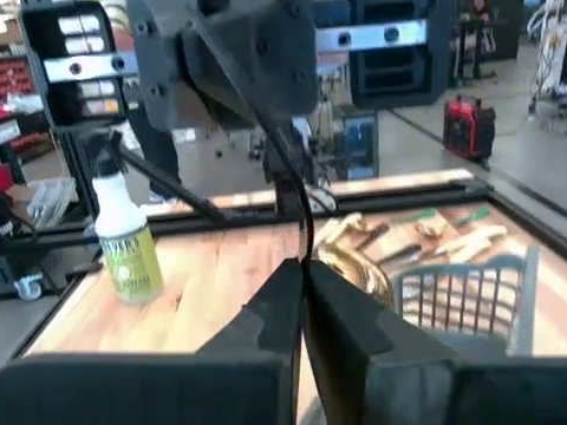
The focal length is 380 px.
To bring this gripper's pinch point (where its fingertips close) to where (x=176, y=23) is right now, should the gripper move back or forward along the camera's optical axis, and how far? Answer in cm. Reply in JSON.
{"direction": "forward", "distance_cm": 3.7}

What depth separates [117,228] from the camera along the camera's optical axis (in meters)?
0.499

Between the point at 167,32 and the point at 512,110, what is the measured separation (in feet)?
15.750

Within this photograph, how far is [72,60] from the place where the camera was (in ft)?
0.555

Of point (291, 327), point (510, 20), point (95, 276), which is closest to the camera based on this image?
point (291, 327)

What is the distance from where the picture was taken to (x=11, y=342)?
5.137 feet

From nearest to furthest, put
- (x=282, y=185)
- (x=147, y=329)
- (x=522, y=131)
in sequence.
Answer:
(x=147, y=329) < (x=282, y=185) < (x=522, y=131)

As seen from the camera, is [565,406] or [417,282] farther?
[417,282]

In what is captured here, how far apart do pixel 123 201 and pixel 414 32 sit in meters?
0.438

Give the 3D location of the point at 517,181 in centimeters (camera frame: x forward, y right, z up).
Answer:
(260.9, 156.5, 21.1)

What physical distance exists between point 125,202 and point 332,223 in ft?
1.168

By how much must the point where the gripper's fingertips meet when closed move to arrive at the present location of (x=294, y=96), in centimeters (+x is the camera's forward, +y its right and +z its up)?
(4.5, -0.2, 6.4)

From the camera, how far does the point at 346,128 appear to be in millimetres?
2616

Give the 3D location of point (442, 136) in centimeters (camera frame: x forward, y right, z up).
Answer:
(356.6, 145.6, 70.3)

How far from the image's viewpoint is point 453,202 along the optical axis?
2.379 ft

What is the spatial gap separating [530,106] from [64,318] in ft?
15.576

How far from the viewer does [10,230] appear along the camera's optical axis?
2.480 feet

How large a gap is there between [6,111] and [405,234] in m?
1.936

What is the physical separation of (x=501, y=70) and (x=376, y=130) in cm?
370.4

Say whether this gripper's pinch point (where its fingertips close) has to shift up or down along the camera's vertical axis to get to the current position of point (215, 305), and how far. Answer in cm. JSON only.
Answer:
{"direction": "down", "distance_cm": 11.0}

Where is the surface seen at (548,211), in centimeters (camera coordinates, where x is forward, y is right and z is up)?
(217.9, 147.5, 0.4)

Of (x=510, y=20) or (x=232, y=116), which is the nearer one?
(x=232, y=116)

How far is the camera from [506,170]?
9.188 ft

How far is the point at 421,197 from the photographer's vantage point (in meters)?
0.741

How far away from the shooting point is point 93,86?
180mm

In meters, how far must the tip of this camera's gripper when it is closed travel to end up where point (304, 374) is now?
0.328

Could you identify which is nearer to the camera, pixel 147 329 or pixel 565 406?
pixel 565 406
